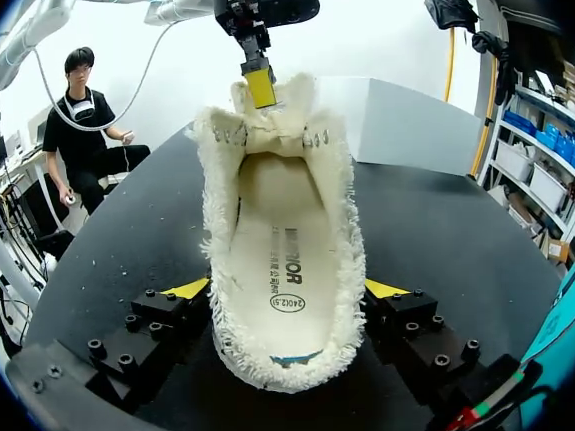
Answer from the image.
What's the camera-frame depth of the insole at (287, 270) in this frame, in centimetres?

11.5cm

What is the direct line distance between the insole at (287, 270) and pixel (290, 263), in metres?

0.006m

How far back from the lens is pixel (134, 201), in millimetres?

202mm

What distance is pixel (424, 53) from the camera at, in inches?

43.0in

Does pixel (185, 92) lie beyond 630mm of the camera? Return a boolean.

true

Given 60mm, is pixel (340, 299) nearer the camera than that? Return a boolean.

false

